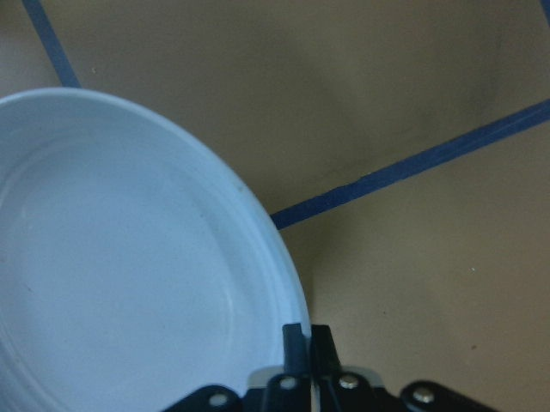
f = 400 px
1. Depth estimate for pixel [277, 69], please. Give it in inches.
8.4 in
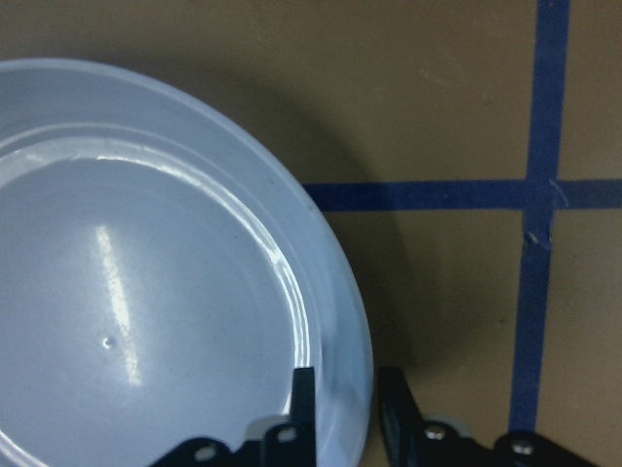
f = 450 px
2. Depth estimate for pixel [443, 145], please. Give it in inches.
5.9 in
